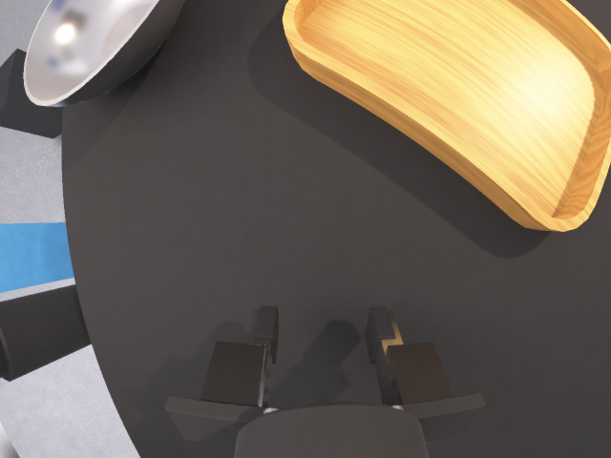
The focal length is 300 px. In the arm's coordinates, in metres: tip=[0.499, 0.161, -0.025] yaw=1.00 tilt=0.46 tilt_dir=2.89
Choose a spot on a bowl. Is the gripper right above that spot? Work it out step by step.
Bowl: pixel (89, 42)
Spot straight below the gripper: (326, 310)
Gap right in the image ≈ -0.184 m
Gap up in the image ≈ 0.181 m
Image right, in the arm's axes = (cos(yaw), sin(yaw)) = (cos(1.00), sin(1.00)) = (0.540, 0.841)
Image up, in the arm's axes = (-sin(yaw), cos(yaw)) = (-0.841, 0.540)
Move = gap right × image right + gap up × image up = -0.184 × (0.540, 0.841) + 0.181 × (-0.841, 0.540) = (-0.252, -0.057) m
New position = tip + move = (0.499, 0.161) + (-0.252, -0.057) = (0.247, 0.104) m
Length of the move = √((-0.252)² + (-0.057)²) = 0.258 m
Lined up (within 0.02 m)? 0.258 ≥ 0.02, so no
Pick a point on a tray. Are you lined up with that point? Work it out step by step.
Tray: pixel (477, 91)
Spot straight below the gripper: (326, 310)
Gap right in the image ≈ 0.079 m
Gap up in the image ≈ 0.115 m
Image right, in the arm's axes = (cos(yaw), sin(yaw)) = (cos(1.00), sin(1.00)) = (0.540, 0.841)
Image up, in the arm's axes = (-sin(yaw), cos(yaw)) = (-0.841, 0.540)
Move = gap right × image right + gap up × image up = 0.079 × (0.540, 0.841) + 0.115 × (-0.841, 0.540) = (-0.054, 0.129) m
New position = tip + move = (0.499, 0.161) + (-0.054, 0.129) = (0.445, 0.290) m
Length of the move = √((-0.054)² + 0.129²) = 0.140 m
Lined up (within 0.02 m)? 0.140 ≥ 0.02, so no
